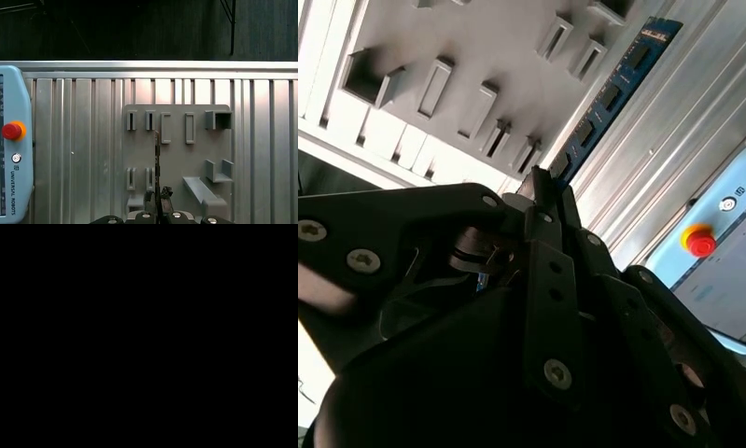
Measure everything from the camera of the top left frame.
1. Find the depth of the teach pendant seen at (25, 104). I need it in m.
That's 0.360 m.
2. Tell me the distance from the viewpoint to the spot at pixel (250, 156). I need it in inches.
The camera is 15.8 in from the spot at pixel (250, 156).
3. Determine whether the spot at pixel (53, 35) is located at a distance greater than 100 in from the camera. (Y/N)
N
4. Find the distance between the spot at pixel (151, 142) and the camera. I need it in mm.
The depth is 390 mm.
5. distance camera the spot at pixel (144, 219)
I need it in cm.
Roughly 10.6 cm from the viewpoint.
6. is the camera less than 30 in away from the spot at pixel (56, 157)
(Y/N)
Y
